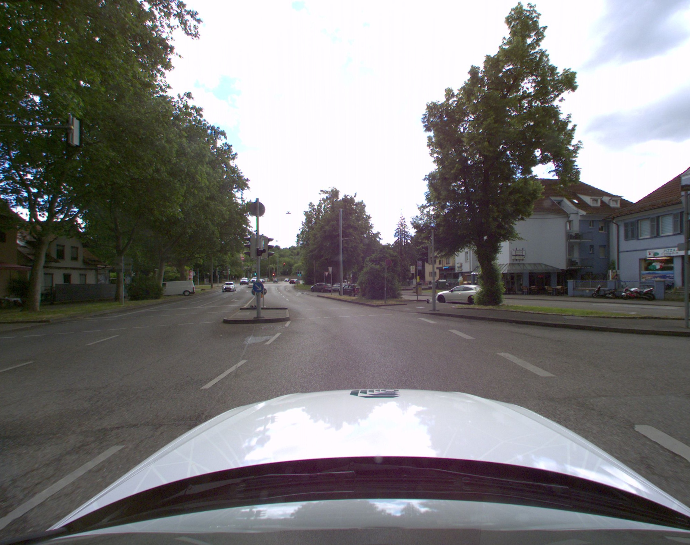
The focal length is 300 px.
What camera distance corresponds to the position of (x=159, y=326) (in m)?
11.3

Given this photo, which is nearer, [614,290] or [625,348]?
[625,348]

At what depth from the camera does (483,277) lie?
1553 centimetres

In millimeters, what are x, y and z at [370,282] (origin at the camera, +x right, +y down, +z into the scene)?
(2063, 772, 22564)

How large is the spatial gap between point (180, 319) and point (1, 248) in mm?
20891

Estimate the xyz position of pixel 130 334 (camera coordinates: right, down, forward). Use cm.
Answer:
(-645, 188, 961)

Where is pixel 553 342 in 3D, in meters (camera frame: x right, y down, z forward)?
(5.13, 1.70, 6.80)

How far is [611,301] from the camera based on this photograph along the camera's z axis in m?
19.9

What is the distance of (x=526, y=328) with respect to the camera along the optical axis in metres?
8.88

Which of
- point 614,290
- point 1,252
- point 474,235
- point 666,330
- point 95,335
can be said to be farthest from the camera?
point 1,252

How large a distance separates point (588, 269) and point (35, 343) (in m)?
41.9

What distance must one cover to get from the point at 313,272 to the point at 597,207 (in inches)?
2303

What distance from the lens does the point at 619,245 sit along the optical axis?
25.1 meters

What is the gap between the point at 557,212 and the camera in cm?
2968

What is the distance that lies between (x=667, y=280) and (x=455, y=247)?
56.9 ft

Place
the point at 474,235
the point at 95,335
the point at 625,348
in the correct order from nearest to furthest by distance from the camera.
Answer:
the point at 625,348, the point at 95,335, the point at 474,235

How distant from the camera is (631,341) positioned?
6806 millimetres

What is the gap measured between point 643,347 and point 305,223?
6528 cm

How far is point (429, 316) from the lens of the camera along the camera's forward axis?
12612 mm

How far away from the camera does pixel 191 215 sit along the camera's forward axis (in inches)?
988

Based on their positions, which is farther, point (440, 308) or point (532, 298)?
point (532, 298)

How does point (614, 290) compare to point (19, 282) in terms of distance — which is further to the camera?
point (19, 282)

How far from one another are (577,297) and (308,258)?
4138cm
